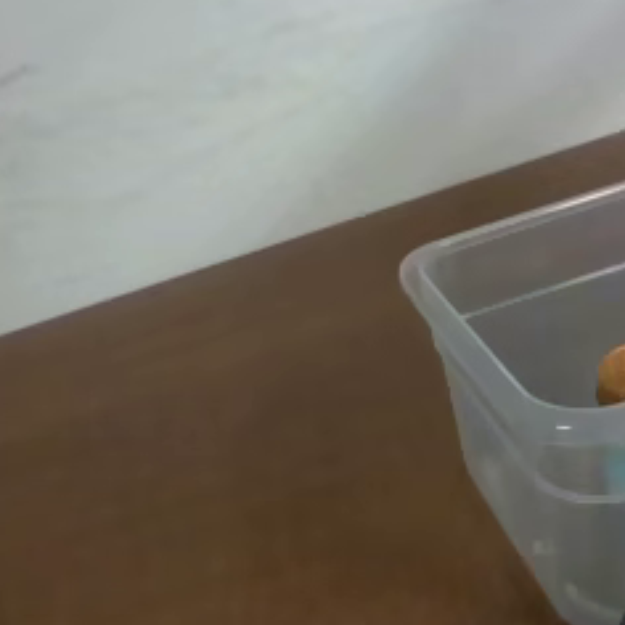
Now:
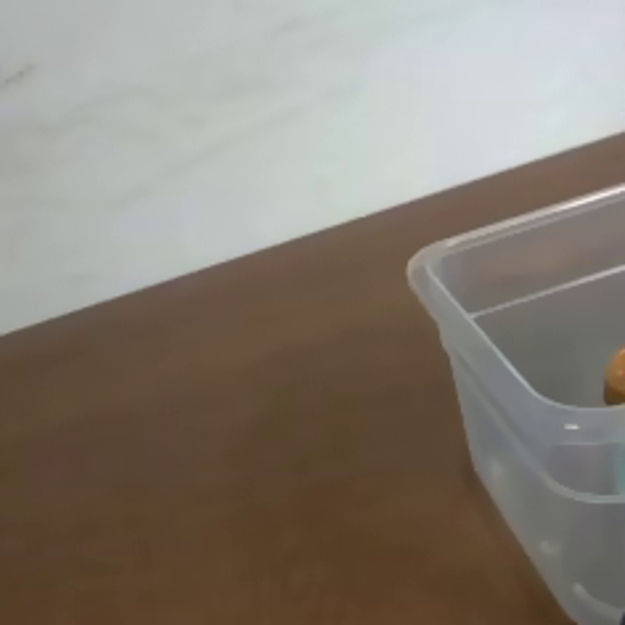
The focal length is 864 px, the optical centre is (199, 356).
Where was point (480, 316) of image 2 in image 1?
[473, 317]
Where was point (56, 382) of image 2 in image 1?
[51, 384]
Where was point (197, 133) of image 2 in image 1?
[191, 134]
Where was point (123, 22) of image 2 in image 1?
[116, 23]
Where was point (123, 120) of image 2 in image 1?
[117, 121]
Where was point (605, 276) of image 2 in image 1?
[597, 277]
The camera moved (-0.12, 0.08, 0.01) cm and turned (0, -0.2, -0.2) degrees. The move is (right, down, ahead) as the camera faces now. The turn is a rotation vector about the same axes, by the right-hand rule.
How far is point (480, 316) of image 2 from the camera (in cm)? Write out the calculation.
Same point in image 1: (473, 317)
Lens distortion: small
With the camera's turn undone = (473, 317) rotated by (0, 0.2, 0.2) degrees = (476, 318)
Shift in x = 476 - 480 = -4 px, too small to triangulate
Depth by eye ~ 35.0 cm
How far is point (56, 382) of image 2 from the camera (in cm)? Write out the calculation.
Same point in image 1: (51, 384)
Lens distortion: small
With the camera's turn undone = (51, 384) rotated by (0, 0.2, 0.2) degrees = (54, 383)
Shift in x = 54 - 56 = -2 px, too small to triangulate
Depth by eye ~ 55.4 cm
